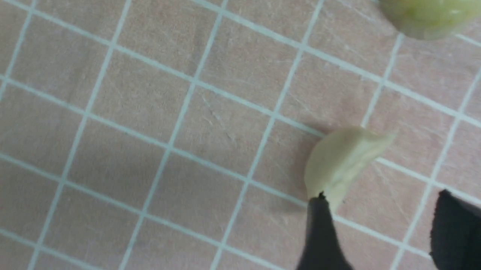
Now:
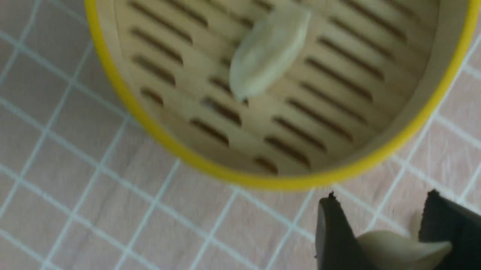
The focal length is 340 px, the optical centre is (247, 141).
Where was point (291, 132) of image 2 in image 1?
out of view
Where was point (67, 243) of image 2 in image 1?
out of view
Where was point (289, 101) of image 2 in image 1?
out of view
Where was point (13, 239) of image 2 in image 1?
out of view
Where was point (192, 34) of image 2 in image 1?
out of view
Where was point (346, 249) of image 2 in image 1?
on the gripper
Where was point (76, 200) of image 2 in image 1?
out of view
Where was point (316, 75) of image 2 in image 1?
out of view
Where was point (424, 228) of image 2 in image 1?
on the gripper
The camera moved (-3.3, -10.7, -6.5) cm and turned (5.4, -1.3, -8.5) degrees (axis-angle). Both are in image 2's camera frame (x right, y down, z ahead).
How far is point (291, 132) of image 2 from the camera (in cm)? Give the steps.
Match in image 1: out of view, so can't triangulate
Depth by eye ≈ 22.9 cm
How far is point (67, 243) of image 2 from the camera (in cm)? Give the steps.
Match in image 1: out of view, so can't triangulate
Depth by eye ≈ 25.9 cm
